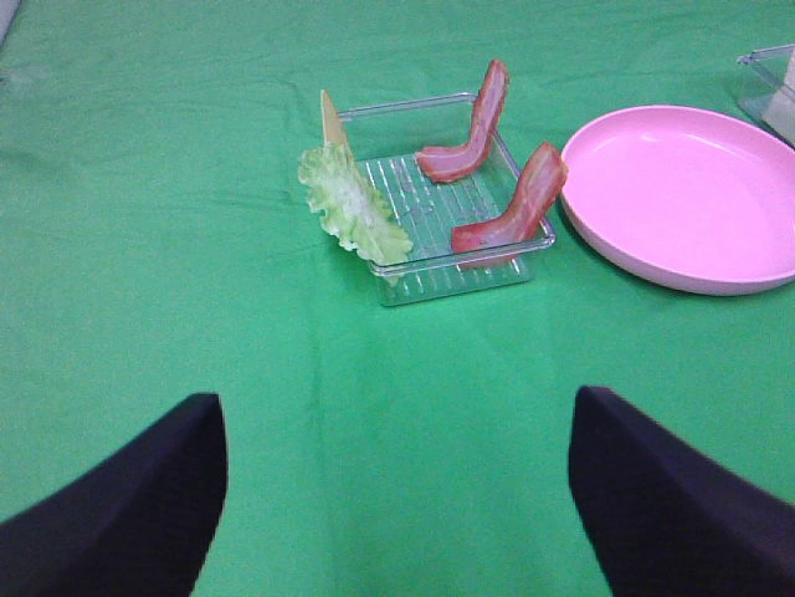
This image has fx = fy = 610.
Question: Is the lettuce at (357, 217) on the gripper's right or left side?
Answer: left

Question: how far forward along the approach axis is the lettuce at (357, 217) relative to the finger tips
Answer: 31.3 cm

